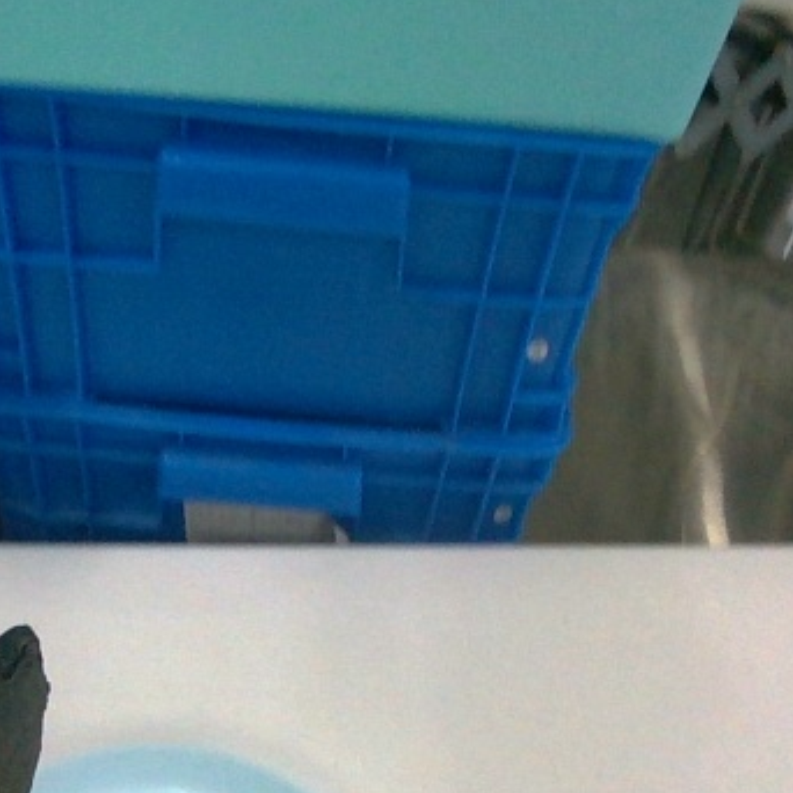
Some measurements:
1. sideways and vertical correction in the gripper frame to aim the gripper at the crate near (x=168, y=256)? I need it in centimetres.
left 9.1; down 6.2
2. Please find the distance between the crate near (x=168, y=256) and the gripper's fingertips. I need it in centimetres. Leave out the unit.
34.3
